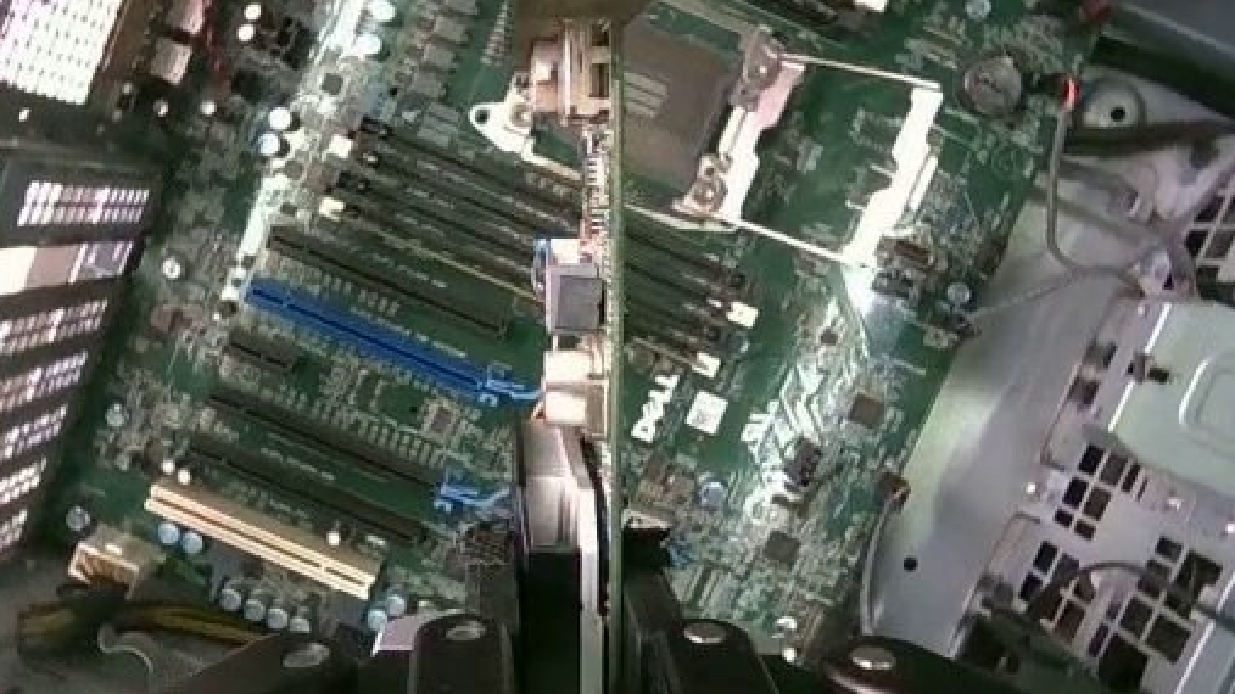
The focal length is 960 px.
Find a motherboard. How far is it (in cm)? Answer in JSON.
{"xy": [315, 403], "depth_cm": 34.7}
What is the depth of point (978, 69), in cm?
33.1
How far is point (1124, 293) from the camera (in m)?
0.35
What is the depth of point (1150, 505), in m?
0.31
